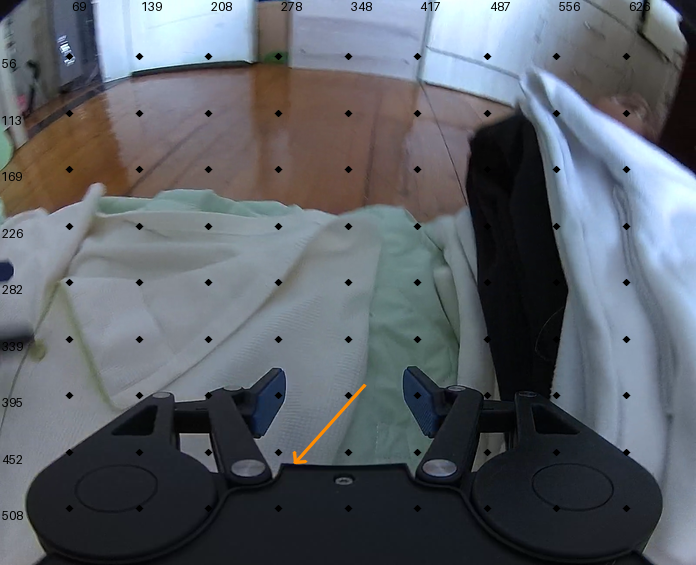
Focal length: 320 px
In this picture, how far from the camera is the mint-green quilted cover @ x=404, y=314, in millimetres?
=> 239
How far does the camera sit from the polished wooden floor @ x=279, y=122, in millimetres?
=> 550
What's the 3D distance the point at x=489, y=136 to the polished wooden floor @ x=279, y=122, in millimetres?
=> 463
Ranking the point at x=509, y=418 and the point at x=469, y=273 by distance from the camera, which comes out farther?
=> point at x=469, y=273
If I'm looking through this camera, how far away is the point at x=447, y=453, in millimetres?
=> 61
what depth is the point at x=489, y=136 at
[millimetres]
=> 215
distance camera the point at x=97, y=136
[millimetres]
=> 551
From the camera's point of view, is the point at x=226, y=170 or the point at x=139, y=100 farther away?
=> point at x=139, y=100
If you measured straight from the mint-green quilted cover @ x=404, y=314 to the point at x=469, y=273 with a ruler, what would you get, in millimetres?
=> 62
